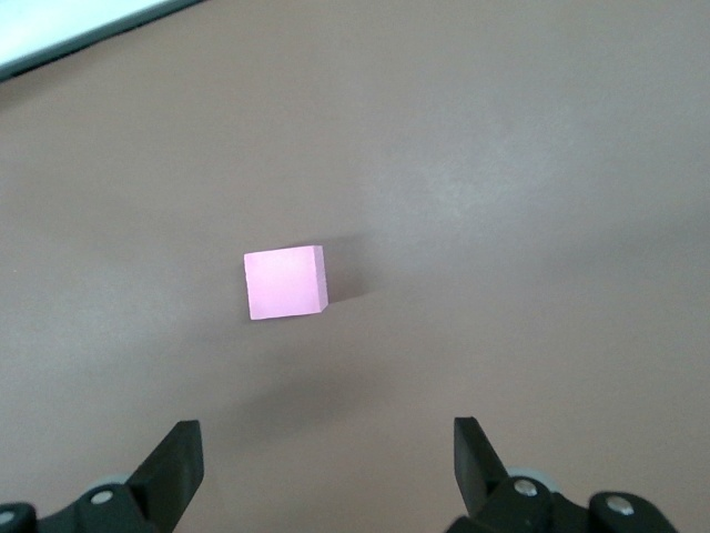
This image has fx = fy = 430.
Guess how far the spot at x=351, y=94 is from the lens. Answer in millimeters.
Roughly 420 mm.
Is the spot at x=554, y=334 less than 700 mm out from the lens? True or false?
True.
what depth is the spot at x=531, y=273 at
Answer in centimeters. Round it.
Roughly 42 cm.
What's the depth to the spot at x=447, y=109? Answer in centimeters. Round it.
Roughly 41 cm.
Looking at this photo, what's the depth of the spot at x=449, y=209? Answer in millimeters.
Roughly 419 mm.
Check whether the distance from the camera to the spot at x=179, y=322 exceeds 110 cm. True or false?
False.
